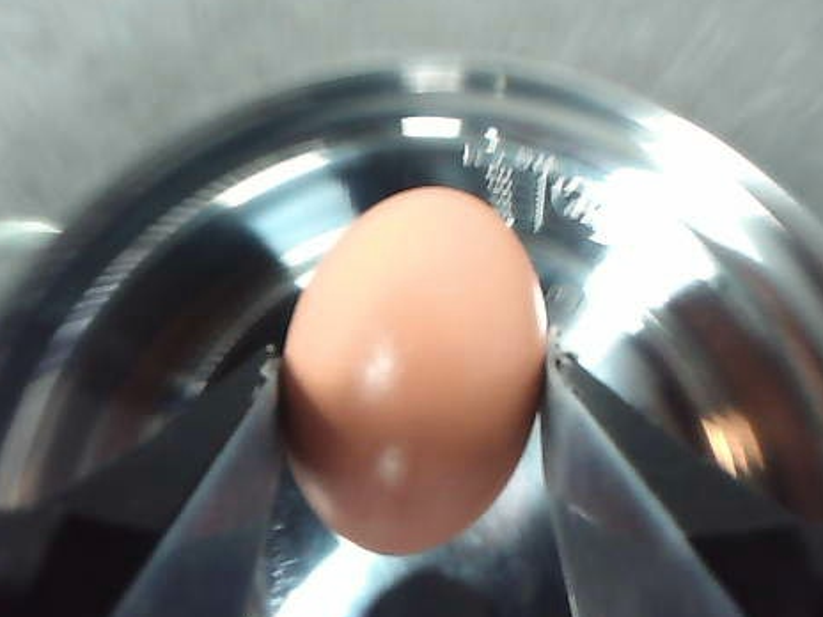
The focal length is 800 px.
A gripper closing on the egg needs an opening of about 4.0 cm.
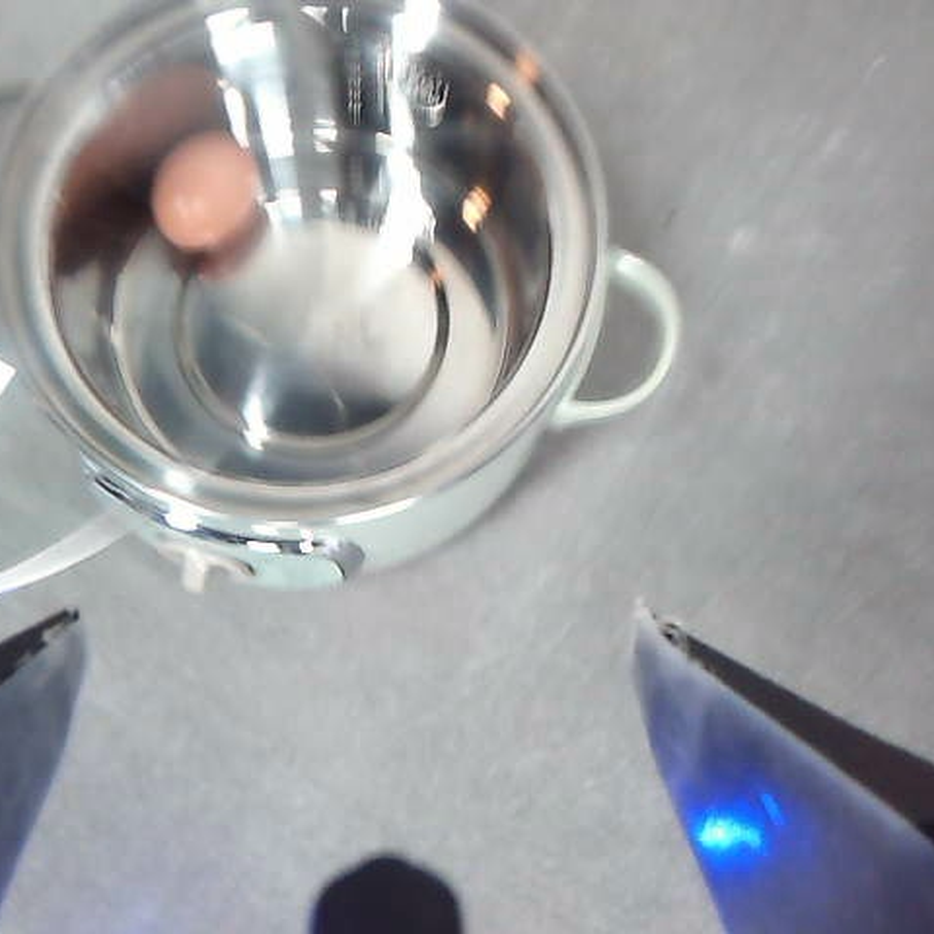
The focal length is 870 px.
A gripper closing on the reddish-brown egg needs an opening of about 5.5 cm.
